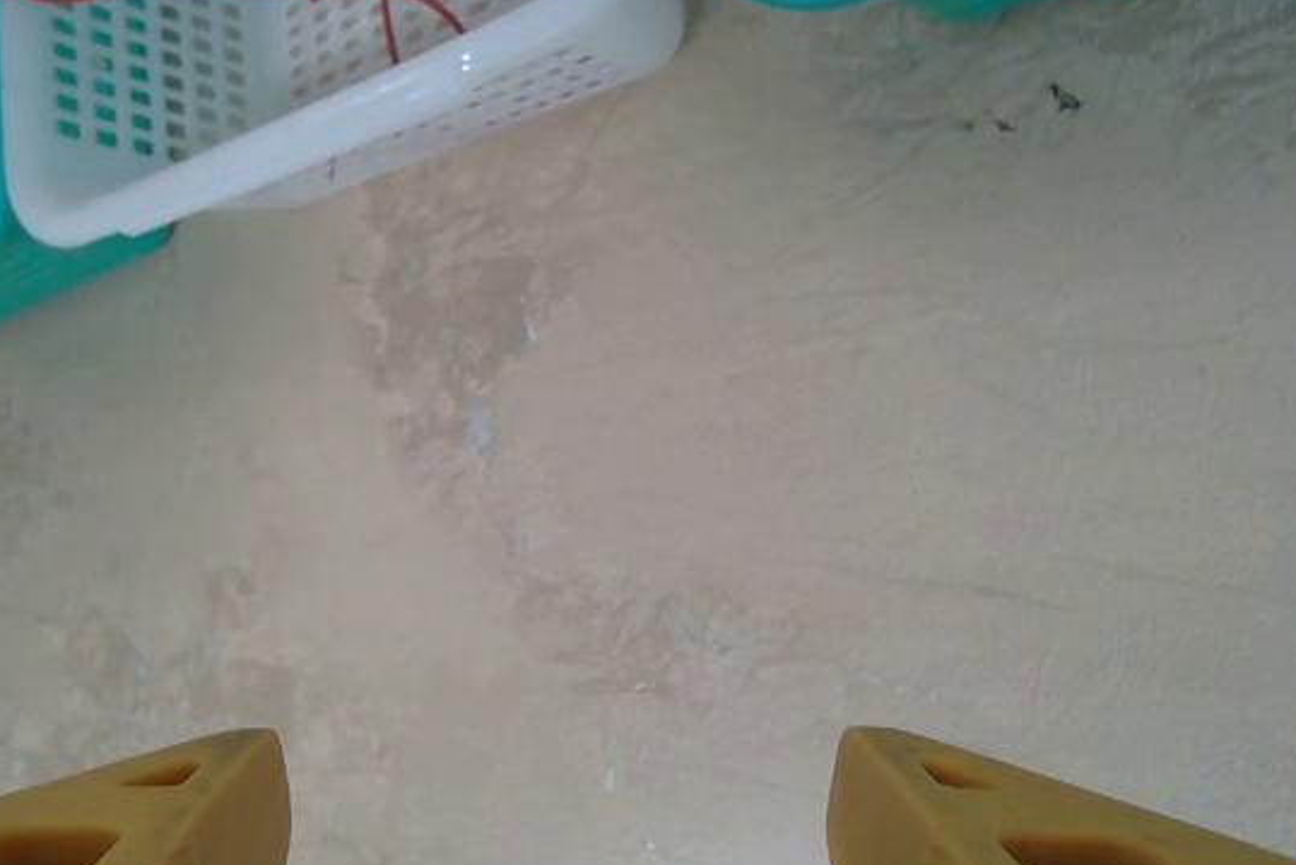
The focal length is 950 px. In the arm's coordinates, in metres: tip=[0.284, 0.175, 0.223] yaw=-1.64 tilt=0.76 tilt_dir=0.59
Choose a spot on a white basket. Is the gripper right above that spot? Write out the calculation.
White basket: at (511, 63)
Where the gripper would land: (931, 615)
Error right in the image ≈ -0.076 m
Error up in the image ≈ 0.141 m
Image right, in the arm's axes = (cos(yaw), sin(yaw)) = (cos(-1.64), sin(-1.64)) = (-0.069, -0.998)
Image up, in the arm's axes = (-sin(yaw), cos(yaw)) = (0.998, -0.069)
Move = error right * image right + error up * image up = -0.076 * (-0.069, -0.998) + 0.141 * (0.998, -0.069) = (0.146, 0.066) m
Goal = tip + move = (0.284, 0.175) + (0.146, 0.066) = (0.430, 0.241) m
Length of the move = sqrt(0.146^2 + 0.066^2) = 0.160 m
Lined up (within 0.02 m)? 0.160 >= 0.02, so no
